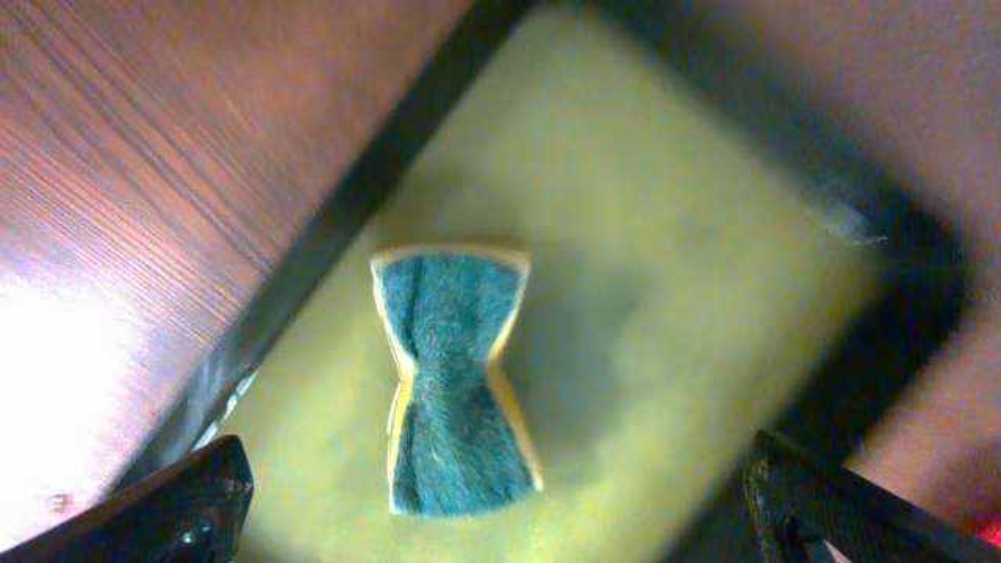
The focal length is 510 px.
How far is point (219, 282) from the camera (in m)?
0.192
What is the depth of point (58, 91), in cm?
18.5
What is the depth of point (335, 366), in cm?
19.3
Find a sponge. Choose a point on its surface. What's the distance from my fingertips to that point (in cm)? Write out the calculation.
Where the fingertips would meet: pixel (496, 462), depth ≈ 9.5 cm
Sponge: pixel (449, 288), depth ≈ 16.7 cm
Forward = object depth − fingertip depth = 16.7 − 9.5 = 7.2 cm
Right of the fingertips ≈ -1.6 cm
Down from the fingertips ≈ -3.2 cm
Total distance = √(forward² + right² + down²) = √(7.2² + (-1.6)² + (-3.2)²) = 8.0 cm
